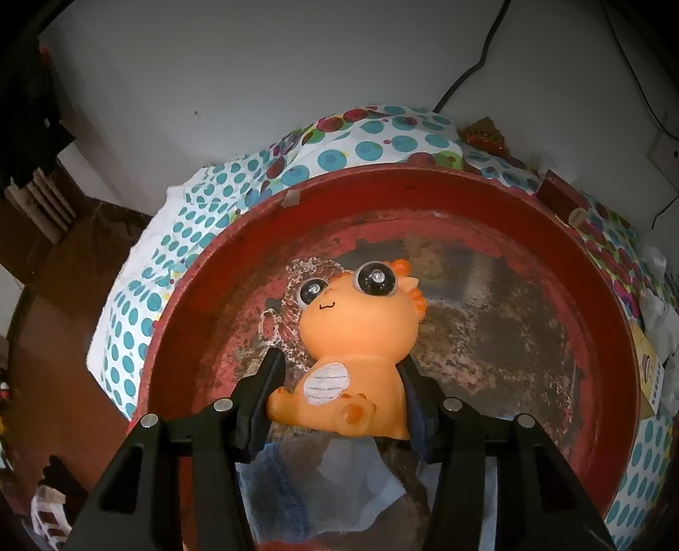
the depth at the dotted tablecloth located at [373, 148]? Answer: ~212 millimeters
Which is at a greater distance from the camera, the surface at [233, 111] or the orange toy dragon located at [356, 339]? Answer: the surface at [233, 111]
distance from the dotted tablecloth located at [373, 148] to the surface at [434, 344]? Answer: ~174 millimeters
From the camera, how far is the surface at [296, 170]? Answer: ~206 millimeters
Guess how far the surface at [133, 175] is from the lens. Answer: ~710 millimeters
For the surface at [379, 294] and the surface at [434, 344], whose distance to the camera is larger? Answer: the surface at [434, 344]
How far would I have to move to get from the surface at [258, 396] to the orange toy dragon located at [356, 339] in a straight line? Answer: ~40 millimeters
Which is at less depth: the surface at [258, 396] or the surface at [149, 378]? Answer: the surface at [258, 396]
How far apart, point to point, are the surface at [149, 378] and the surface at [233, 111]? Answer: ~454 millimeters
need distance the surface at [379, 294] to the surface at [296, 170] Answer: ~159 millimeters
